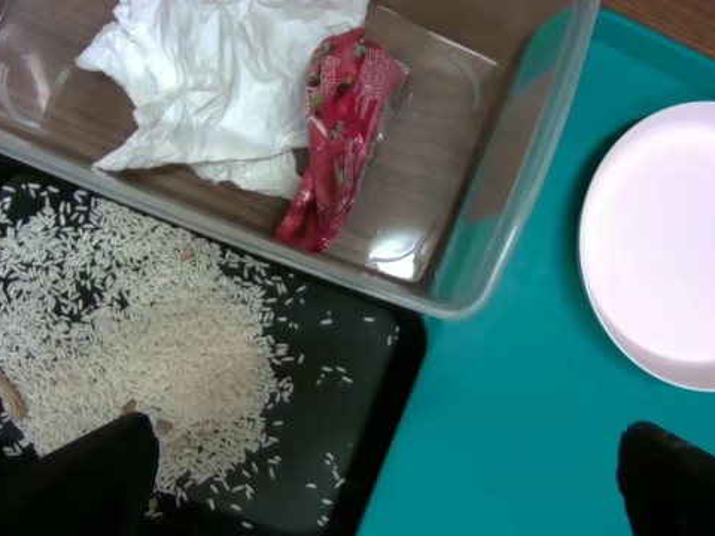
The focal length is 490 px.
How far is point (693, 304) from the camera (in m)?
0.32
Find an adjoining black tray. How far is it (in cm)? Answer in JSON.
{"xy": [340, 417], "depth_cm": 29.9}
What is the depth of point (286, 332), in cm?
29.5
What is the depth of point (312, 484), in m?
0.30
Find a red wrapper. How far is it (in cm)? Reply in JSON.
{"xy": [356, 81], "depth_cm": 26.0}
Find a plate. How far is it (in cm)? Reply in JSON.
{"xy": [711, 244], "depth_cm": 32.7}
